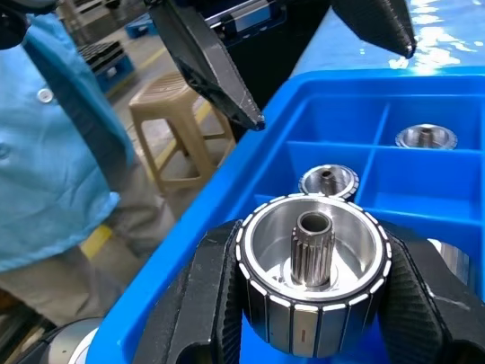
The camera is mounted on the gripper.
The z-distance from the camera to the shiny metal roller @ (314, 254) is 77 millimetres.
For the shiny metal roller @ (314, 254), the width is 31 millimetres.
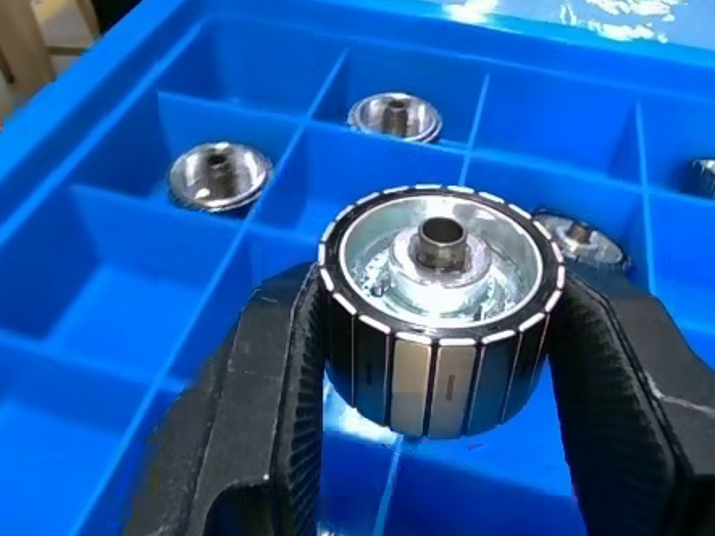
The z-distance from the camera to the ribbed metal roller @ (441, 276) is 86 millimetres.
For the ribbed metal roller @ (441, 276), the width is 29 millimetres.
